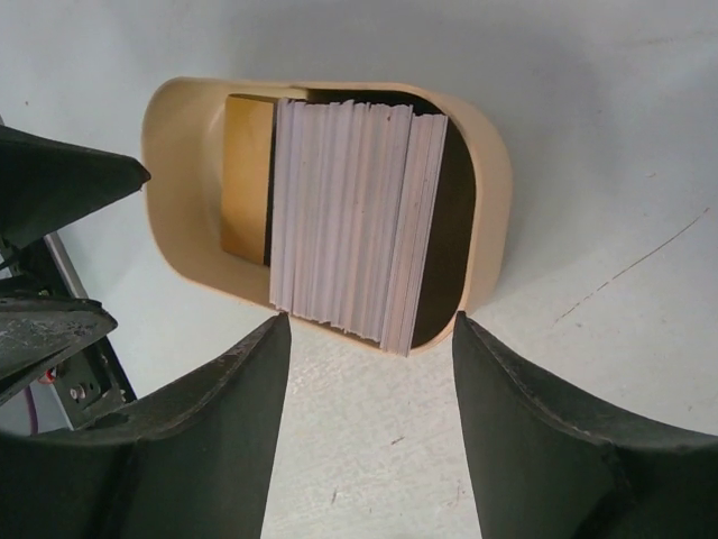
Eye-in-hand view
Q: Answer this for the image: the surface at [323, 383] closer to the camera than the surface at [608, 290]? Write 1 for yes and 0 for no.
A: 0
Q: Answer this for the image: the surface at [283, 197] closer to the camera than the surface at [422, 127]? Write 1 for yes and 0 for no.
A: 0
Q: Answer this for the image: the surface at [558, 330] closer to the camera than the surface at [708, 25]? Write 1 for yes and 0 for no.
A: 0
Q: what depth is the surface at [473, 46] at
Measure in cm.
A: 18.8 centimeters.
Q: Judging from the image, how far is the surface at [323, 383] from the surface at [422, 127]? Measure in cm.
A: 17.1 centimeters.
Q: What's the as-the-crow-flies distance from the surface at [558, 330] to the surface at [473, 46]? Measure in cm.
A: 11.8 centimeters.
Q: What distance separates the surface at [608, 290] from the surface at [708, 25]? Measure in cm.
A: 9.1 centimeters.
